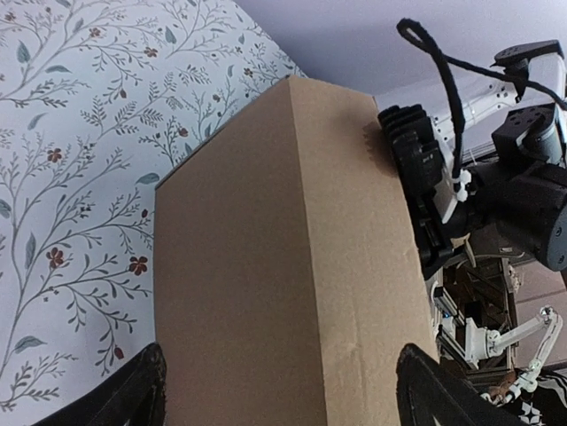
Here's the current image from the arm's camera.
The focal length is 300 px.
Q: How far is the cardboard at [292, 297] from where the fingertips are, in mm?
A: 42 mm.
